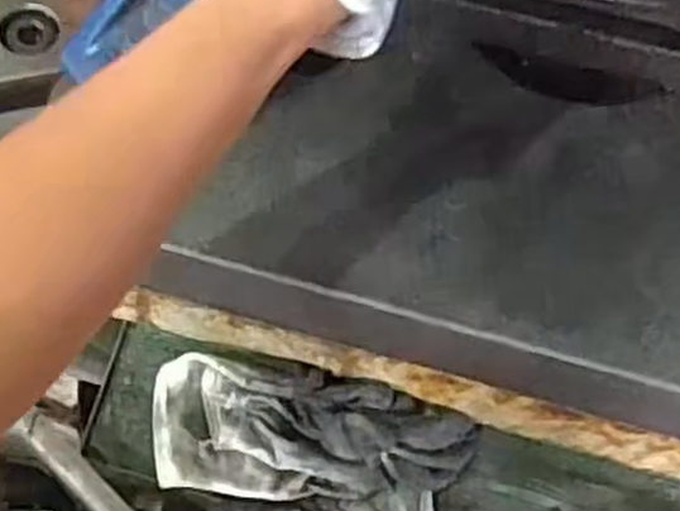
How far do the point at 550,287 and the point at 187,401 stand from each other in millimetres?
228

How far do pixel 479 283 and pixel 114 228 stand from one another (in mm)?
240

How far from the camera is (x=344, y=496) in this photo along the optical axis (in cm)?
57.0

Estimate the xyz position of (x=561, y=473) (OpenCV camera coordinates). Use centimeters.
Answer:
(13.4, 13.4, 60.2)

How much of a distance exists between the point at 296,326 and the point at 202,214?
0.289 ft

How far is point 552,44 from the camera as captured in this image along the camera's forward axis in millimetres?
526

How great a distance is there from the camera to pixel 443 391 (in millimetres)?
554

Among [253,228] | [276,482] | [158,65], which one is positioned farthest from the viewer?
[276,482]

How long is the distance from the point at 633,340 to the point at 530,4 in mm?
188

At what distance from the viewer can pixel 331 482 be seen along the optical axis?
57.2cm

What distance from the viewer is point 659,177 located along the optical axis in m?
0.519

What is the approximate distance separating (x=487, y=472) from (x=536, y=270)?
0.157 meters

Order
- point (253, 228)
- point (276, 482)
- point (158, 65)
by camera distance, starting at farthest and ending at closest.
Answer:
1. point (276, 482)
2. point (253, 228)
3. point (158, 65)

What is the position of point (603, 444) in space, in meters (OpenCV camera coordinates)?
(0.152, 0.110, 0.574)

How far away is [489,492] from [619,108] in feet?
0.792

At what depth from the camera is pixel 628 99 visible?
1.733 feet

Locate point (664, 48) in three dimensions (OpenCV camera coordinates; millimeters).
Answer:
(171, -111, 519)

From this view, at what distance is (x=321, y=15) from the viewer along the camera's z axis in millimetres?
325

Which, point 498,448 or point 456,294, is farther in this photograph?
point 498,448

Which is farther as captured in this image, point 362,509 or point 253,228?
point 362,509

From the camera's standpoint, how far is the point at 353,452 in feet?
1.830

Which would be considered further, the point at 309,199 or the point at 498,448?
the point at 498,448

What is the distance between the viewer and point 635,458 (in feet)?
1.880
